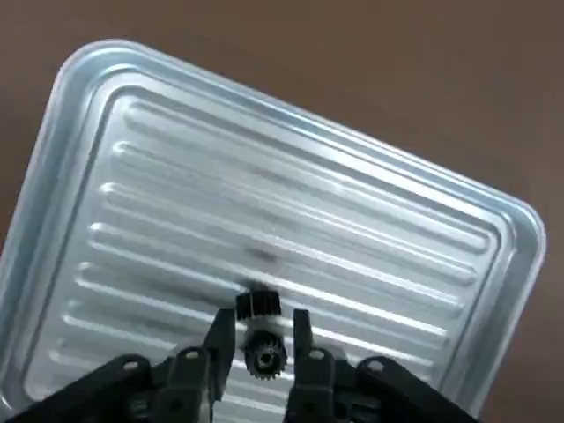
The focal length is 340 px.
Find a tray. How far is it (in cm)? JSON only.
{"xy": [291, 159], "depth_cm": 17.0}
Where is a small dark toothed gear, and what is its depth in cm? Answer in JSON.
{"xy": [263, 358], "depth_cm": 17.2}
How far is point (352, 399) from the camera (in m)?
0.098
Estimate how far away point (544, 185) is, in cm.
19.4
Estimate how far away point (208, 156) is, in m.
0.164
